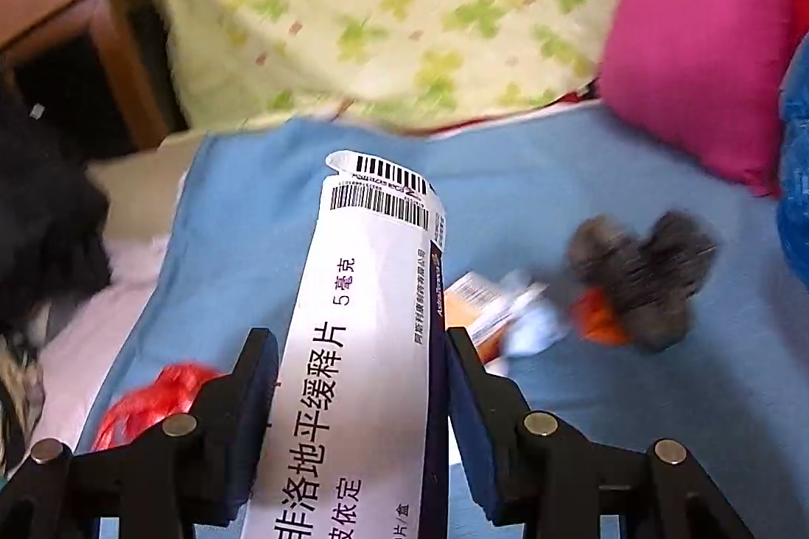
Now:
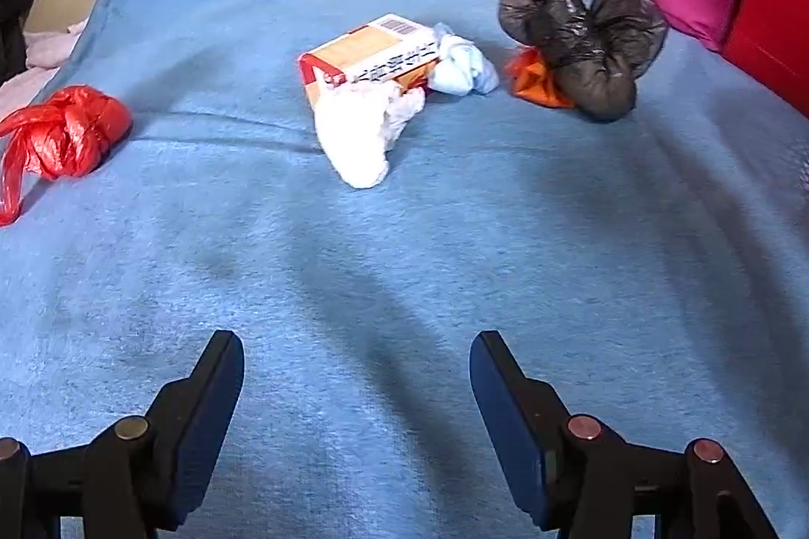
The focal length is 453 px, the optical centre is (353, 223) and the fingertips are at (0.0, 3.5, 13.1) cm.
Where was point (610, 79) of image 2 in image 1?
[668, 317]
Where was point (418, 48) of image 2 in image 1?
[495, 315]
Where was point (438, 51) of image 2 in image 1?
[513, 313]
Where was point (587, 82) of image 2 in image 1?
[649, 322]
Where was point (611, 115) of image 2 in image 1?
[670, 341]
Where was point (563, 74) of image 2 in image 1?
[627, 318]
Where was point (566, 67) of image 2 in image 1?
[630, 311]
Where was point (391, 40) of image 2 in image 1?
[471, 316]
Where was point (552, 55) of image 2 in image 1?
[617, 300]
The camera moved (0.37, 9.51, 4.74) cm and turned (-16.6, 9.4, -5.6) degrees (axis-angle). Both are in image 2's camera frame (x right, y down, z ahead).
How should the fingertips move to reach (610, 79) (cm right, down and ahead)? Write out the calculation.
Same point in image 1: (668, 317)
Lens distortion: too large to triangulate
Estimated depth ≈ 24.2 cm
Right of the camera ≈ 16.2 cm
Down from the camera ≈ -9.1 cm
Offset = (right, down, depth) - fingertips = (16.2, -9.1, 24.2) - (0.0, 3.5, 13.1) = (16.2, -12.6, 11.1) cm
Between the fingers? no
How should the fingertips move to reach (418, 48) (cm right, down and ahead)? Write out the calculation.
Same point in image 1: (495, 315)
Lens distortion: too large to triangulate
Estimated depth ≈ 27.4 cm
Right of the camera ≈ 4.2 cm
Down from the camera ≈ -11.3 cm
Offset = (right, down, depth) - fingertips = (4.2, -11.3, 27.4) - (0.0, 3.5, 13.1) = (4.2, -14.8, 14.3) cm
Between the fingers? no
